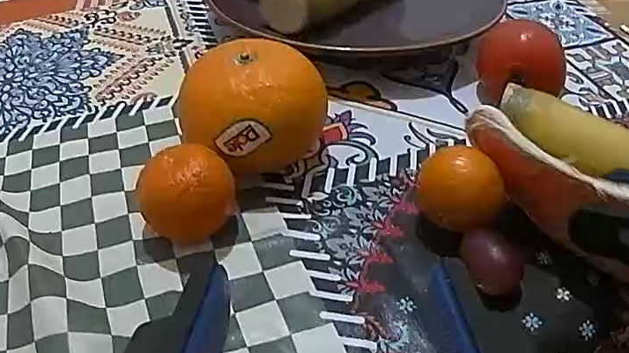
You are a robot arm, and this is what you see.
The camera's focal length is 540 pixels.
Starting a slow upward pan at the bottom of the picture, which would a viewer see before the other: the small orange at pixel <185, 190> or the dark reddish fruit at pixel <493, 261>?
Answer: The dark reddish fruit.
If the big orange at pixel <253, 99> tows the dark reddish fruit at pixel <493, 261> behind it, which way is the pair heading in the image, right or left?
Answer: Left.
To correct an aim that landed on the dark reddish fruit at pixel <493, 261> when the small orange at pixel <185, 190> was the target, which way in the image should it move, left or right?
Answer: Left.
